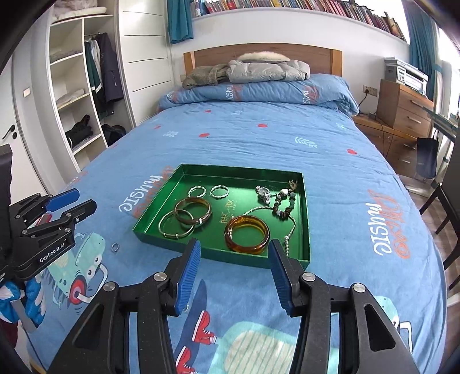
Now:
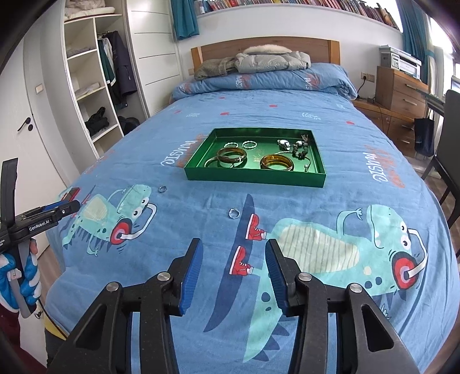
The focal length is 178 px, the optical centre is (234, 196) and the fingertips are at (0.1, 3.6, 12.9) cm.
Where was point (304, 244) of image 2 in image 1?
[260, 354]
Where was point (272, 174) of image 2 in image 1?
[237, 256]
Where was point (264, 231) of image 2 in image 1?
[214, 334]
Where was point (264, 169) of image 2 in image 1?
[227, 246]
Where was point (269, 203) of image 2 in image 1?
[226, 297]
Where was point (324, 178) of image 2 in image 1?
[307, 266]
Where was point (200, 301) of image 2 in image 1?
out of view
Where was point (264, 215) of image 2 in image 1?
[216, 315]
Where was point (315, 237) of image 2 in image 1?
[276, 348]
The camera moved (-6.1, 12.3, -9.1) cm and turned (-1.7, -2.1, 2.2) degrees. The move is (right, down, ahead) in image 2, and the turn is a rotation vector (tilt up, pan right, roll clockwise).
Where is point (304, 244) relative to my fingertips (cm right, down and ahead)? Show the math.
Same point in image 1: (260, 354)
Lens distortion: too large to triangulate
Estimated depth ≈ 25.1 cm
Right of the camera ≈ 10.8 cm
Down from the camera ≈ 7.3 cm
From the fingertips = (right, down, depth) − fingertips = (10.8, 7.3, 25.1) − (0.1, 3.6, 12.9) = (10.7, 3.7, 12.2) cm
Between the fingers? no
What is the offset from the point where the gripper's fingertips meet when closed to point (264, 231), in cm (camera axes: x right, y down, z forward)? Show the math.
Same point in image 1: (214, 334)
Lens distortion: too large to triangulate
Estimated depth ≈ 27.8 cm
Right of the camera ≈ 4.8 cm
Down from the camera ≈ 5.6 cm
From the fingertips = (right, down, depth) − fingertips = (4.8, 5.6, 27.8) − (0.1, 3.6, 12.9) = (4.7, 2.0, 14.9) cm
Between the fingers? no
